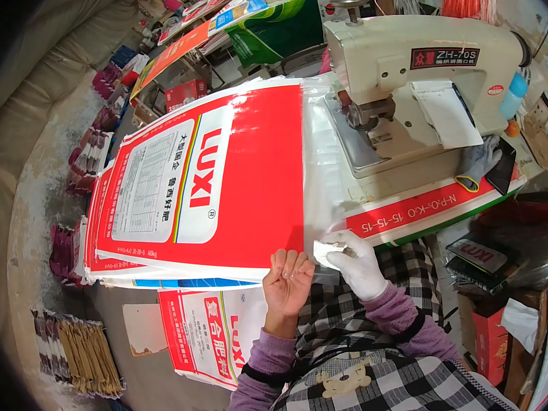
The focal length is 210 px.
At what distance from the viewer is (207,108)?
0.624 m

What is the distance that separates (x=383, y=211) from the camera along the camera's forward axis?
406 millimetres

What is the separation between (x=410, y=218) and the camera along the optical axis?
373mm

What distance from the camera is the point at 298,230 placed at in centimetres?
43.5

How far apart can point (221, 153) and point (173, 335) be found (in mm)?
1076

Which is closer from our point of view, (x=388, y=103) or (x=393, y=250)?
(x=388, y=103)

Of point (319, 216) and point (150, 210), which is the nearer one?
point (319, 216)

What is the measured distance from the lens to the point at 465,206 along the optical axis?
1.064 feet

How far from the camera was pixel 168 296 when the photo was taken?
1.038m

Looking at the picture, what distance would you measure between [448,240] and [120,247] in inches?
59.91

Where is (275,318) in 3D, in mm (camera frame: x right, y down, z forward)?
(0, 202, 341)

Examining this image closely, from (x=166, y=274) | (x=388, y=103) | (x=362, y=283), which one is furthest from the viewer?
(x=166, y=274)

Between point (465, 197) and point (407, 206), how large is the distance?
15.7cm

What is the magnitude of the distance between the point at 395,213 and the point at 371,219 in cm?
5.6

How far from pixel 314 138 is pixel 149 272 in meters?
0.608

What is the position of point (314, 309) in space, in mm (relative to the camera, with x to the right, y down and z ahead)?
(95, 252, 459)

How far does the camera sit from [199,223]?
49.2cm

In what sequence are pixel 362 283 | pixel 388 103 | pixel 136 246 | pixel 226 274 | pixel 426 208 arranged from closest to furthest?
1. pixel 362 283
2. pixel 388 103
3. pixel 426 208
4. pixel 226 274
5. pixel 136 246

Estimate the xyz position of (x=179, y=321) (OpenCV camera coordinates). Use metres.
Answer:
(-0.543, 0.640, 0.967)

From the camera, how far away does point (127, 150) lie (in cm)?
78.9

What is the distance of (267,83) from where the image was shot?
0.597m

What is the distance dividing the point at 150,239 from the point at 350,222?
1.794 ft

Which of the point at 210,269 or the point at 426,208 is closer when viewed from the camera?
the point at 426,208
